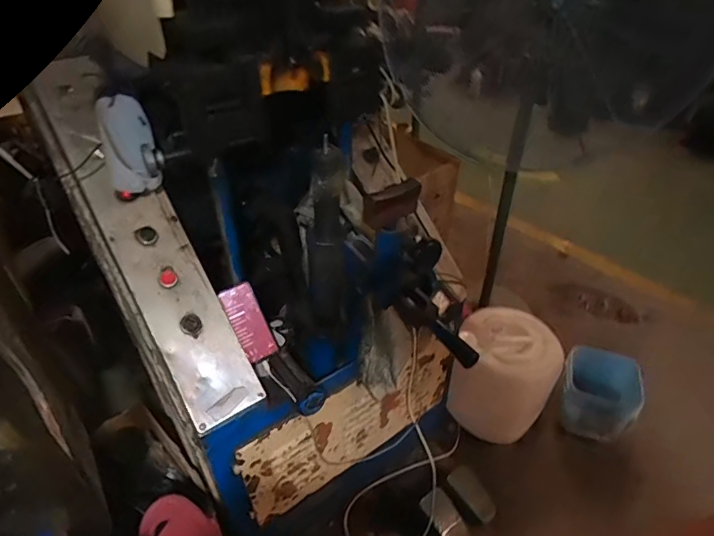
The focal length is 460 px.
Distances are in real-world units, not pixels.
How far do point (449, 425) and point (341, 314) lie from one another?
0.755 m

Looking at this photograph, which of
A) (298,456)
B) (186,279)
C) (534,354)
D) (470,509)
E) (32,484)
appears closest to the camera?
(32,484)

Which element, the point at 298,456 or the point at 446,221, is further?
the point at 446,221

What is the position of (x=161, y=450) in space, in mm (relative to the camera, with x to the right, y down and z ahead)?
(-468, 435, 1089)

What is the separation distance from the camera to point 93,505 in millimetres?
615

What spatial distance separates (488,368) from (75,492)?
1.035m

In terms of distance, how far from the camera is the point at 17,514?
22.20 inches

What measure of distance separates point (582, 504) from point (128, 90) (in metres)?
1.726

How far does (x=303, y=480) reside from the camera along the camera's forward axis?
3.319 feet

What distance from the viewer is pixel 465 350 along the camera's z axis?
0.623 m

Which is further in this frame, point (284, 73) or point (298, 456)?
point (298, 456)

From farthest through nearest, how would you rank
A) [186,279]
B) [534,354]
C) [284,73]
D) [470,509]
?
[534,354], [470,509], [186,279], [284,73]

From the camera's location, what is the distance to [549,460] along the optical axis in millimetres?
1507

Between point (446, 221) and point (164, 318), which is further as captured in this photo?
point (446, 221)

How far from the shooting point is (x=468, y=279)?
180.0cm

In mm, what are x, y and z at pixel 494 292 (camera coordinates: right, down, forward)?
(565, 102, 1884)

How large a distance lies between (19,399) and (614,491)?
1.663 m

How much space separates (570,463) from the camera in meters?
1.498

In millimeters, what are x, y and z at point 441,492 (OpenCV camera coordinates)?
(222, 590, 1201)

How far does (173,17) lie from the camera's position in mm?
644

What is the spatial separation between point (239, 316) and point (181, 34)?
49.4 centimetres

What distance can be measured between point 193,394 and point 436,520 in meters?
0.741

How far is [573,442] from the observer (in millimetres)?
1483
